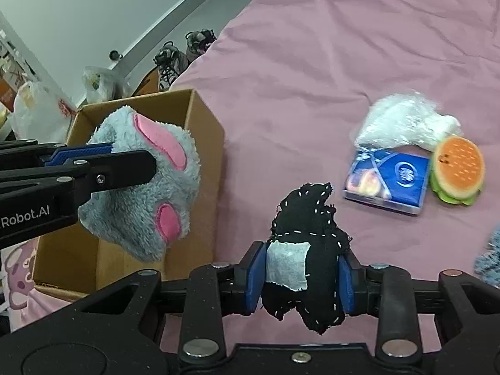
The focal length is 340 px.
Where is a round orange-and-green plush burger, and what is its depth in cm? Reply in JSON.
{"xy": [458, 165], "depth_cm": 27.6}
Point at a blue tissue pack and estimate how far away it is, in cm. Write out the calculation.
Pixel: (385, 179)
Edges: (349, 171), (426, 187)
Size in the image = sqrt((426 - 349)^2 + (187 - 171)^2) = 79 px
Actual size ≈ 7.2 cm
Depth = focal length * actual size / size in the image = 340 * 7.2 / 79 = 31.0 cm
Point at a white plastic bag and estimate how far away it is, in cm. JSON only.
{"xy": [37, 118], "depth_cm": 102.8}
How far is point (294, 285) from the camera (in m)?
0.127
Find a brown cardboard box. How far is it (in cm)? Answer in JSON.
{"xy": [75, 263], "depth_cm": 29.3}
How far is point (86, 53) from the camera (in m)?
1.107
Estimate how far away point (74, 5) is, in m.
0.967
